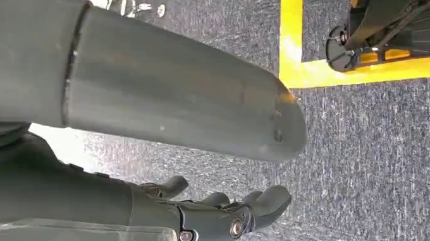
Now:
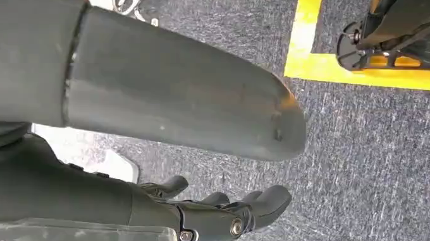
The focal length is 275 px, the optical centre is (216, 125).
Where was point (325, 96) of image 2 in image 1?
[323, 101]
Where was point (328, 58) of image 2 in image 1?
[319, 64]
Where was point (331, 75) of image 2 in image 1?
[325, 80]
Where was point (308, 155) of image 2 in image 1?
[317, 162]
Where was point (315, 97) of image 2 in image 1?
[313, 103]
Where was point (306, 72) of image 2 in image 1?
[300, 81]
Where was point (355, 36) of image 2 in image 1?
[341, 38]
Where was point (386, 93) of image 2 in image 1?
[382, 88]
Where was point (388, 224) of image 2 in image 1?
[414, 221]
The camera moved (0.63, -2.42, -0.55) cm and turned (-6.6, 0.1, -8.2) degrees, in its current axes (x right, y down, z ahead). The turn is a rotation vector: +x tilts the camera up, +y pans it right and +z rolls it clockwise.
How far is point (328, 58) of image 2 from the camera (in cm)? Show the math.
Match in image 1: (319, 64)
Lens distortion: small
Corrected for the turn = (319, 64) rotated by (6.6, -0.1, 8.2) degrees = (332, 46)
Shift in y = 46 - 58 = -12 px
Pixels from centre = 46 - 125 = -79 px
Depth = (focal length · move down - pixels from centre · move ahead) / shift = (275 · (-2.42) - (-79) · (-0.55)) / (-12) = (-665.5 - 43.45) / (-12) = -708.95 / (-12) = 59.1 cm
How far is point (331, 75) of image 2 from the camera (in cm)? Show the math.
Match in image 1: (325, 80)
Lens distortion: small
Corrected for the turn = (325, 80) rotated by (6.6, -0.1, 8.2) degrees = (335, 63)
Shift in y = 63 - 75 = -12 px
Pixels from centre = 63 - 125 = -62 px
Depth = (focal length · move down - pixels from centre · move ahead) / shift = (275 · (-2.42) - (-62) · (-0.55)) / (-12) = (-665.5 - 34.1) / (-12) = -699.6 / (-12) = 58.3 cm
